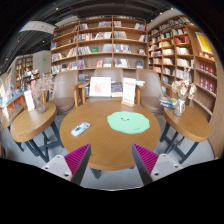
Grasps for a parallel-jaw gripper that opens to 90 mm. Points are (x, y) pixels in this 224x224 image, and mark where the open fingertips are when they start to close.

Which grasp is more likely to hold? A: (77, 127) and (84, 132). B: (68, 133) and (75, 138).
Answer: A

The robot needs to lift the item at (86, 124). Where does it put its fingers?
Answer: [[77, 125], [87, 132]]

